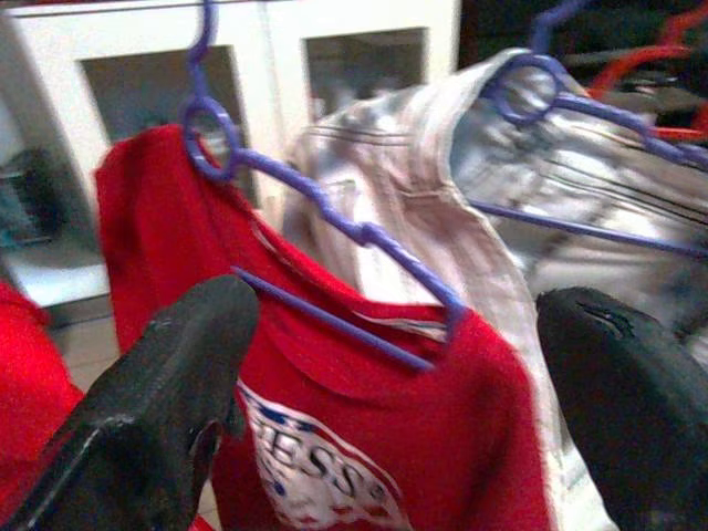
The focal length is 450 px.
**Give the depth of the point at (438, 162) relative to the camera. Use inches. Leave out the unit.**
9.0

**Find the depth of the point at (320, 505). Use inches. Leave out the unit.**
11.7

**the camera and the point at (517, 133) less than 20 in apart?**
Yes

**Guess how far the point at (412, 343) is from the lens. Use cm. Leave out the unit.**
20.7

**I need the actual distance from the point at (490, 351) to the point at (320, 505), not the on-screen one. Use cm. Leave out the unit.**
19.1

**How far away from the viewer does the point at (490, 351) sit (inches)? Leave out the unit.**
6.9

